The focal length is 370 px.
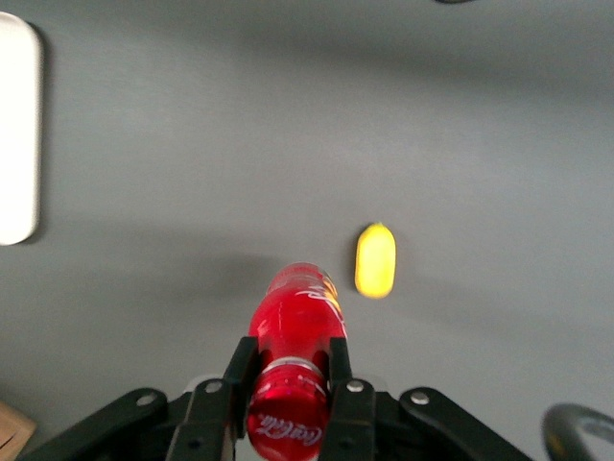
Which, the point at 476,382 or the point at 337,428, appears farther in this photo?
the point at 476,382

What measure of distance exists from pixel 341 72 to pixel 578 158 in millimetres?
301

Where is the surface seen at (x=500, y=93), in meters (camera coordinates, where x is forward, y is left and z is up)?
(0.426, -0.219, 0.159)

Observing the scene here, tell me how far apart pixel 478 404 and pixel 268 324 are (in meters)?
0.461

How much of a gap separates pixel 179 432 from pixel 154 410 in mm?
22

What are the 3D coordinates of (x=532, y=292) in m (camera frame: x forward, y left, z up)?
(0.469, -0.283, -0.079)

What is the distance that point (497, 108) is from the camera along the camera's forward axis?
429 millimetres

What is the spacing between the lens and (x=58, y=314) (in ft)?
1.577

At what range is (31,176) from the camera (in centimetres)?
44.8

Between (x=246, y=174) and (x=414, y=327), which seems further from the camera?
(x=414, y=327)

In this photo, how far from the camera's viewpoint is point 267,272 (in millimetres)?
467

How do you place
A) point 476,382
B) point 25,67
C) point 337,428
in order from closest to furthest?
1. point 337,428
2. point 25,67
3. point 476,382

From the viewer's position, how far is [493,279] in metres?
0.466

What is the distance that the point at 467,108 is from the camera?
0.429 metres

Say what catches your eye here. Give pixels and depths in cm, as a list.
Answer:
- coke bottle (295, 331): 15.1 cm

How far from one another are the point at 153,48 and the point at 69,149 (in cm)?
15.9

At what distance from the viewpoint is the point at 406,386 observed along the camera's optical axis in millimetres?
494

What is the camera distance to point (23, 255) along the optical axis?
467 mm
